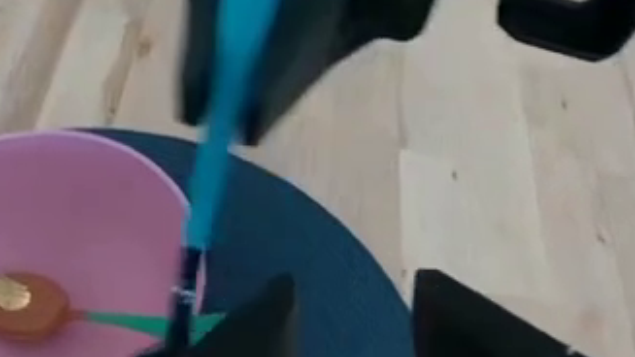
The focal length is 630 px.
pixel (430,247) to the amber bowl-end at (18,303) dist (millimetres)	235
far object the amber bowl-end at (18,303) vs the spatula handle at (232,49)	amber bowl-end
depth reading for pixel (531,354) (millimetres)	73
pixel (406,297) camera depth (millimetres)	366
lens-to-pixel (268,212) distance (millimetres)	380
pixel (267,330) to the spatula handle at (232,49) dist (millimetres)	48
